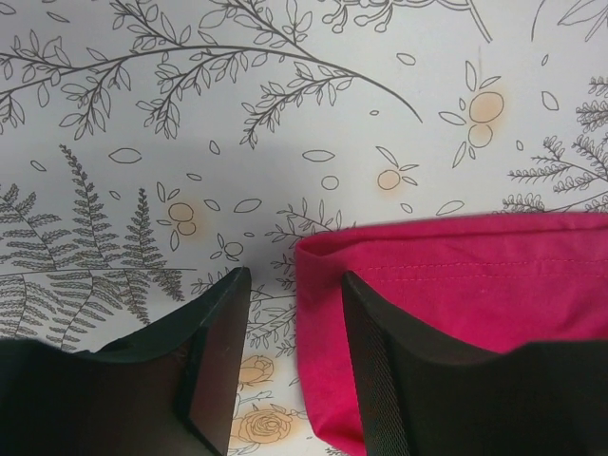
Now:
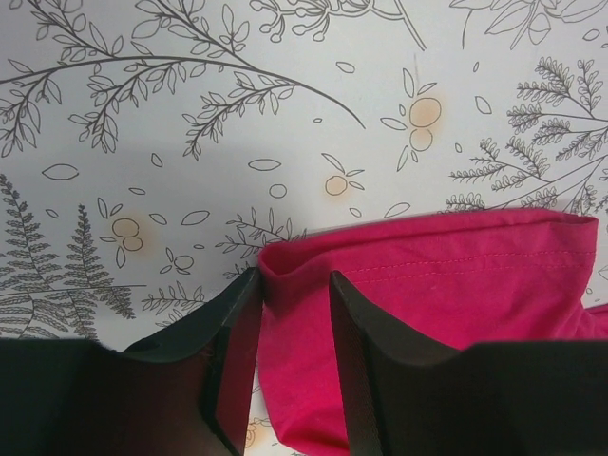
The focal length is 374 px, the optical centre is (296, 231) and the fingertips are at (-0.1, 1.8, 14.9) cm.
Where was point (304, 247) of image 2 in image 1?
[348, 241]
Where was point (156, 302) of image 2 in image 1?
[204, 287]
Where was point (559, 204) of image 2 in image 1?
out of view
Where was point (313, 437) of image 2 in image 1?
[350, 434]
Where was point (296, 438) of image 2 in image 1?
[332, 433]
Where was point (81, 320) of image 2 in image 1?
[134, 299]
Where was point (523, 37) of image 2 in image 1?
[601, 28]
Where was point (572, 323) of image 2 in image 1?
out of view
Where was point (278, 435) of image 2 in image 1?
[314, 429]
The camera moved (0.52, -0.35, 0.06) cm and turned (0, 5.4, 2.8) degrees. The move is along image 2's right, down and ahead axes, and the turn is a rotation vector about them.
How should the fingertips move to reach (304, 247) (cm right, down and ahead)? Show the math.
Same point in image 1: (348, 241)
Lens distortion: small
With the camera's turn undone = (348, 241) rotated by (0, -5.4, -2.8) degrees = (313, 239)
Disparity in x = 313 - 304 = 9 px, too small to triangulate
Depth ≈ 14.9 cm
Right of the camera = (x - centre x) · depth / focal length = (304 - 296) · 14.9 / 374 = 0.3 cm
Down from the camera = (y - centre y) · depth / focal length = (247 - 231) · 14.9 / 374 = 0.6 cm
Offset = (right, down, depth) - fingertips = (0.3, 0.6, 14.9) - (-0.1, 1.8, 14.9) = (0.4, -1.2, 0.0) cm
Is that point where the fingertips would close? maybe
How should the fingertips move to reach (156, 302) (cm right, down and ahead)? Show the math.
Same point in image 1: (204, 287)
Lens distortion: small
With the camera's turn undone = (204, 287) rotated by (0, -5.4, -2.8) degrees = (169, 294)
Disparity in x = 169 - 156 = 13 px
Pixels from centre = 169 - 296 = -127 px
Depth = (focal length · move right - pixels from centre · move ahead) / disparity = (374 · 0.52 - (-127) · 0.06) / 13 = (194.48 - (-7.62)) / 13 = 202.1 / 13 = 15.5 cm
Right of the camera = (x - centre x) · depth / focal length = (156 - 296) · 15.5 / 374 = -5.8 cm
Down from the camera = (y - centre y) · depth / focal length = (302 - 231) · 15.5 / 374 = 2.9 cm
Offset = (right, down, depth) - fingertips = (-5.8, 2.9, 15.5) - (-0.1, 1.8, 14.9) = (-5.7, 1.1, 0.6) cm
Is that point where the fingertips would close? no
